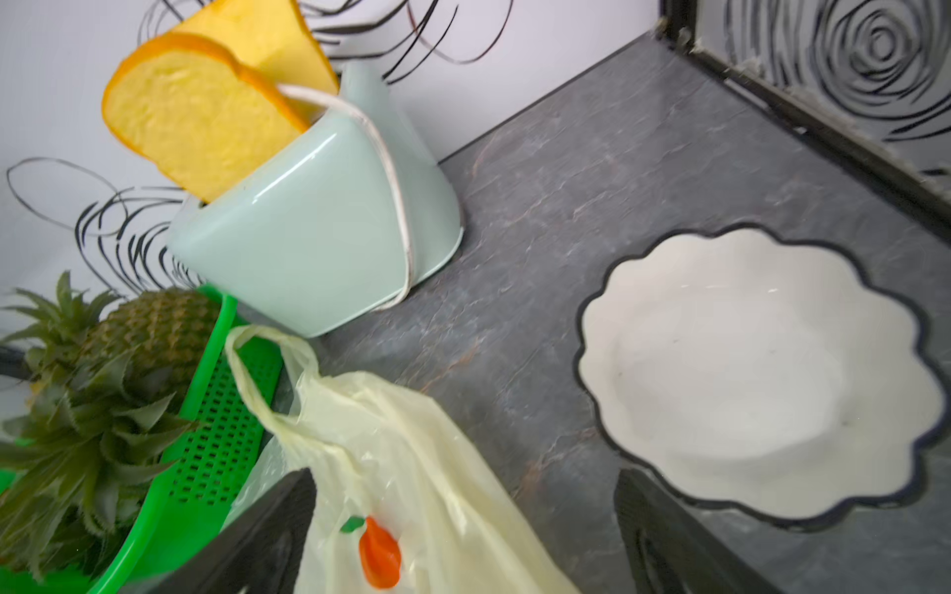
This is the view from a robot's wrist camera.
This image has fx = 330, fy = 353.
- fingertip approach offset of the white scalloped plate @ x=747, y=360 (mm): 89
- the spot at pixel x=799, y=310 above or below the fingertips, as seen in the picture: above
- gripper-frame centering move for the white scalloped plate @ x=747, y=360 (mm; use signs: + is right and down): [155, 25]
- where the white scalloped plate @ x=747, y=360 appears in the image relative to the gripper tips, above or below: above
